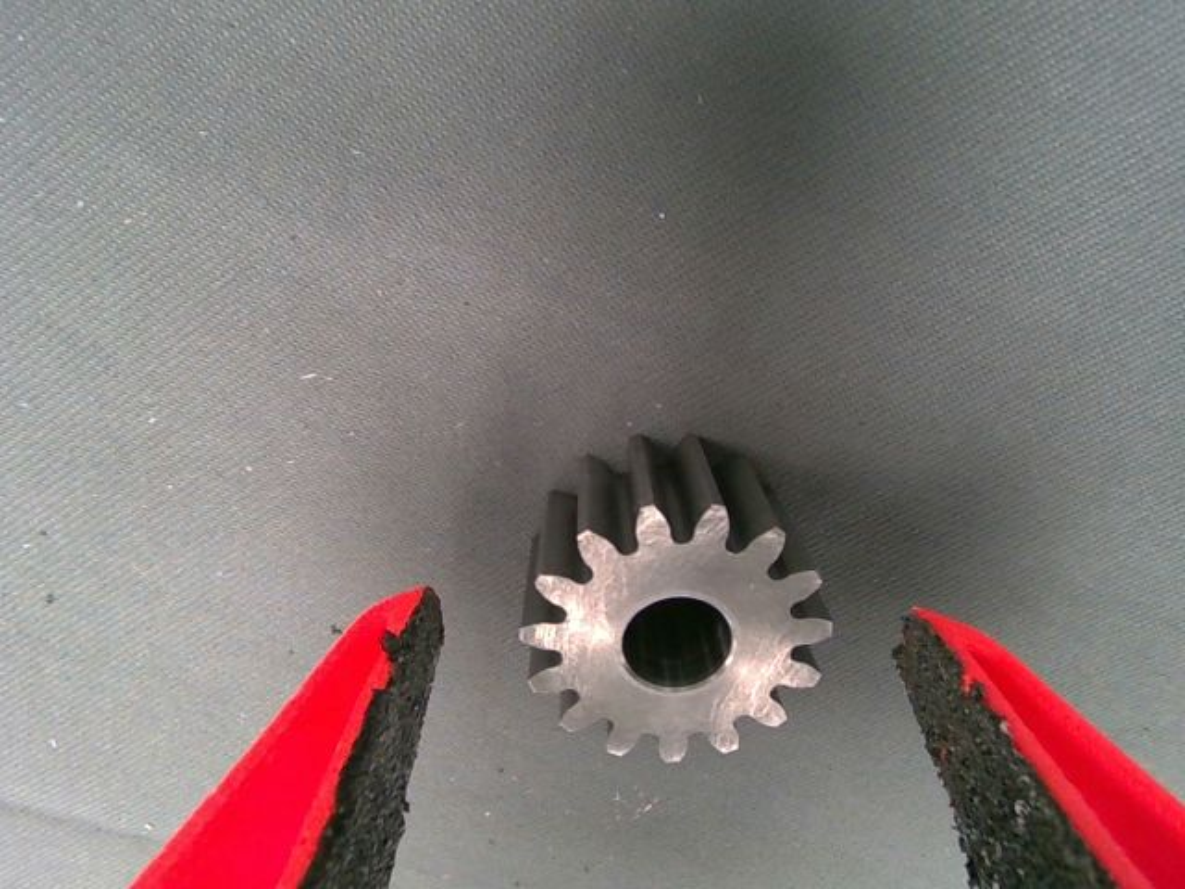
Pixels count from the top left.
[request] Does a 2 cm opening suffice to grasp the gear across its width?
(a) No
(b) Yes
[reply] a
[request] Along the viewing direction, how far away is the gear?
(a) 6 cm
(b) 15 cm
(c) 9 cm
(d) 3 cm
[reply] c
